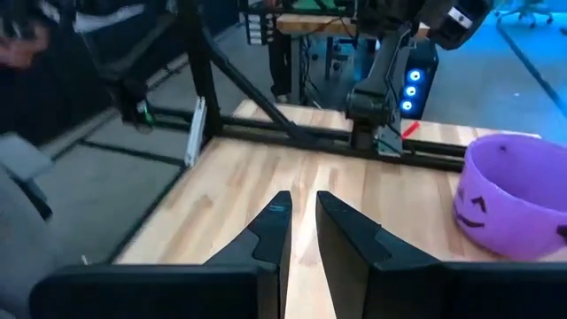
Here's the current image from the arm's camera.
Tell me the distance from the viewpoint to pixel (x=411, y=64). 2.08 m.
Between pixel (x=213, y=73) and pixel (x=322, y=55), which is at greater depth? Pixel (x=322, y=55).
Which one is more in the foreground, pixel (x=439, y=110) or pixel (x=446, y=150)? Pixel (x=446, y=150).
